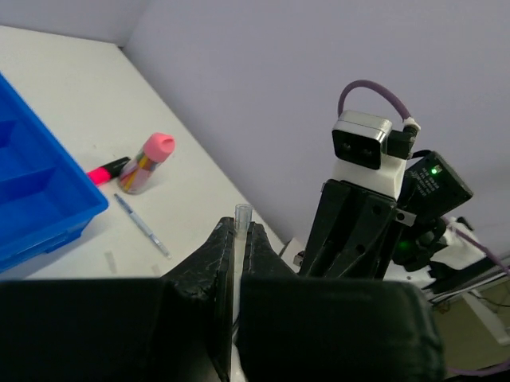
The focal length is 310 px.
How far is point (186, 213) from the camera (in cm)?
62.5
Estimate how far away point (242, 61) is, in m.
0.748
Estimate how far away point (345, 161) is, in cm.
26.9
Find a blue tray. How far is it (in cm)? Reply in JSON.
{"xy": [50, 199], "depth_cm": 43.6}
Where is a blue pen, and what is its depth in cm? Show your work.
Location: (131, 214)
Opposite edges: (114, 194), (170, 256)
Span in the image = √((170 − 114)² + (256 − 194)²) = 84 px
Actual span ≈ 14.1 cm
Distance = focal length × actual span ÷ span in the image = 310 × 14.1 ÷ 84 = 52.0 cm
